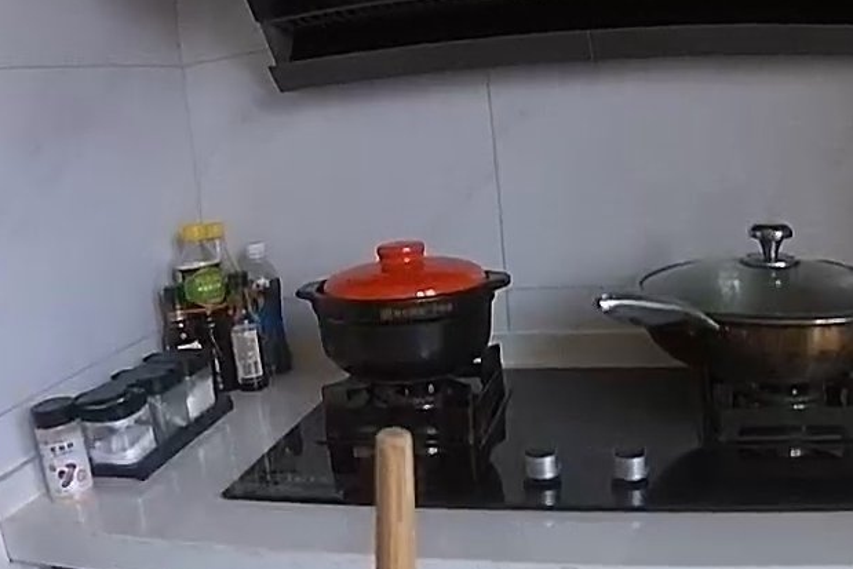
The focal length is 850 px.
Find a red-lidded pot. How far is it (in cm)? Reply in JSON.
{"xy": [407, 317], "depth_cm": 93.0}
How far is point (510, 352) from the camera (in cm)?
124.9
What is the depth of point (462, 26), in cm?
103.7
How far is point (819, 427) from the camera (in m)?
0.826
